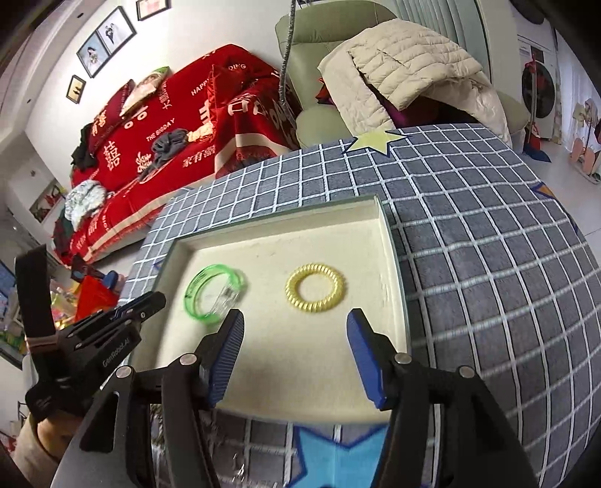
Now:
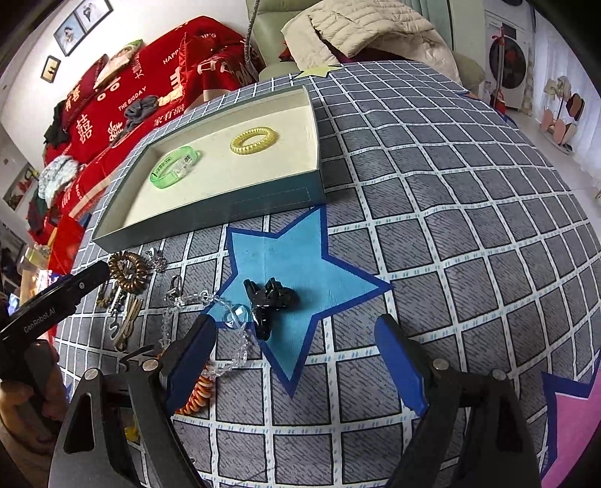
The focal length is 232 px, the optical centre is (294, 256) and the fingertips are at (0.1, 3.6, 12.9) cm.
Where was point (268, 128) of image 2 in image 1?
[332, 269]
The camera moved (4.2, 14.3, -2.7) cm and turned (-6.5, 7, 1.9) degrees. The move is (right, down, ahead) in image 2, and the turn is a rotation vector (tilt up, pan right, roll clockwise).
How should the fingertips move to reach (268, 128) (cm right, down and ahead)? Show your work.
Same point in image 1: (332, 269)
Lens distortion: too large to triangulate
Depth ≈ 25.0 cm
Right of the camera ≈ -3.2 cm
Down from the camera ≈ -15.6 cm
From the fingertips = (right, down, depth) − fingertips = (-3.2, -15.6, 25.0) − (0.1, 3.6, 12.9) = (-3.3, -19.2, 12.1) cm
Would the fingertips close on that exact spot? no
